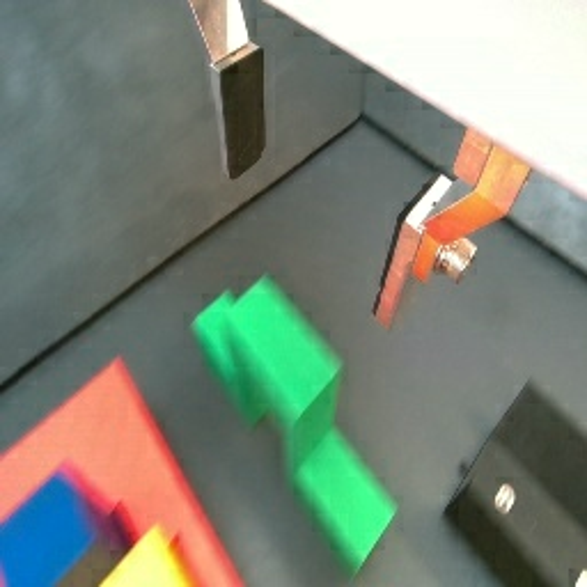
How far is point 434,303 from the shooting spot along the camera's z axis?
1.055 ft

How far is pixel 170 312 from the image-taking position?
1.049ft

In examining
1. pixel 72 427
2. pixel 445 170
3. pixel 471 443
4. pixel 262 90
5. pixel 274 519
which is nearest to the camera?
pixel 262 90

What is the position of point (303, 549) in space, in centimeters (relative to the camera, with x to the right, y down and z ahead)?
(1.1, 12.2, 22.9)

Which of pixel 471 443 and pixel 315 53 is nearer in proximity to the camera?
pixel 471 443

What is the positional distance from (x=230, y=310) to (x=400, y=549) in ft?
0.522

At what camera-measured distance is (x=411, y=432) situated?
0.265 metres

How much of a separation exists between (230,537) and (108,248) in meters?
0.207

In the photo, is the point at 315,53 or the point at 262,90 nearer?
the point at 262,90

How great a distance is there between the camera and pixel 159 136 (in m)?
0.331

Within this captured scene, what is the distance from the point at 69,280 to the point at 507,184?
1.038ft

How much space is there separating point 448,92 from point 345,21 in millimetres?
24

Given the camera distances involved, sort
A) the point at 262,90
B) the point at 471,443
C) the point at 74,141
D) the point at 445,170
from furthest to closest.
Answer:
the point at 445,170, the point at 74,141, the point at 471,443, the point at 262,90

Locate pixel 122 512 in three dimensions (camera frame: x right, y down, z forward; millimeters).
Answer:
(-88, 87, 190)

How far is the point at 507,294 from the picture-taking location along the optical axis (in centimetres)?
32.7

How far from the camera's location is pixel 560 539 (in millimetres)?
225

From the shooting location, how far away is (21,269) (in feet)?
0.925

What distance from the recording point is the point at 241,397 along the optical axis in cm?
23.9

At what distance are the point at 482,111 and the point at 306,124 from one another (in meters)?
0.367

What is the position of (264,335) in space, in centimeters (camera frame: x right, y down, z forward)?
(-1.1, 1.6, 18.8)

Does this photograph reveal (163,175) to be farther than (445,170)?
No

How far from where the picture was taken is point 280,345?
18.6 cm

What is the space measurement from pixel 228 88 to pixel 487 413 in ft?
0.830
